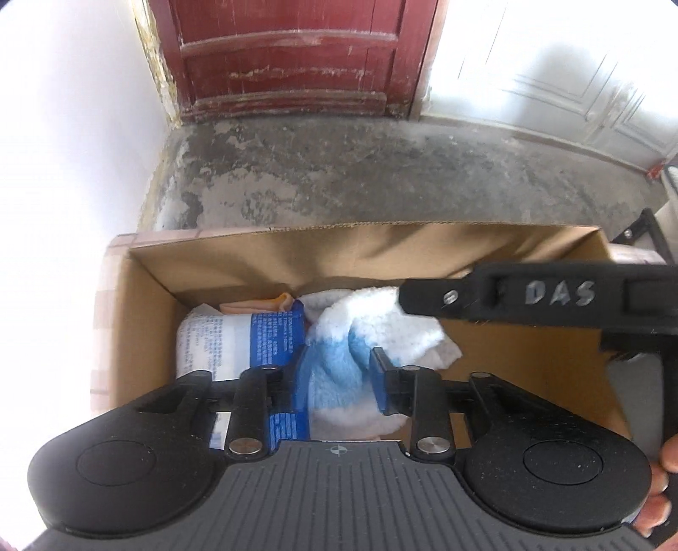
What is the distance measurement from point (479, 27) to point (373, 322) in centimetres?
96.1

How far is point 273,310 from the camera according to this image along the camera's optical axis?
194 mm

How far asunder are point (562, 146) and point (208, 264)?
1.443m

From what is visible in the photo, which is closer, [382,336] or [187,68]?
[382,336]

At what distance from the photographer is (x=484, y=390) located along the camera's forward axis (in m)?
0.084

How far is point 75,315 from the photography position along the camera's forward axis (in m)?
0.463

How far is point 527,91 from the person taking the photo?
834 mm

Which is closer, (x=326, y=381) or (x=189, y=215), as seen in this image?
(x=326, y=381)

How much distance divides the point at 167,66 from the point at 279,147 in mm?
450

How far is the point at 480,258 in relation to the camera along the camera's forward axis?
19.4 cm

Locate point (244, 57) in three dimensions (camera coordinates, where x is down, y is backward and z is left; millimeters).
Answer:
(-644, -715, 278)

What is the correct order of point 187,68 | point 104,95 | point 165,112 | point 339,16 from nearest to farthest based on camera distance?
point 104,95 → point 339,16 → point 187,68 → point 165,112

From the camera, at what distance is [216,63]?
71.8 cm

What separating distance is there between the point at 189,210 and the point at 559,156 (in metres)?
1.363

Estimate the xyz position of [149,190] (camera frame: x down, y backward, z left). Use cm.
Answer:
(-26.6, -78.3, 56.1)

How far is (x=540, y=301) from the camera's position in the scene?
0.263ft

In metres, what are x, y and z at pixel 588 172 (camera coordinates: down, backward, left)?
(-0.466, -0.997, -1.050)

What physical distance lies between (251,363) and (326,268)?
0.069 metres

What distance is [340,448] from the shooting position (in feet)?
0.205

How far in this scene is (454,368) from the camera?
23.8cm

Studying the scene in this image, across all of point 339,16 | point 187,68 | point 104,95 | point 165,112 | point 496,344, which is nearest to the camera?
point 496,344

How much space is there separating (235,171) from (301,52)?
39.8cm

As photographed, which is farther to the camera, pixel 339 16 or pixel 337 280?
pixel 339 16
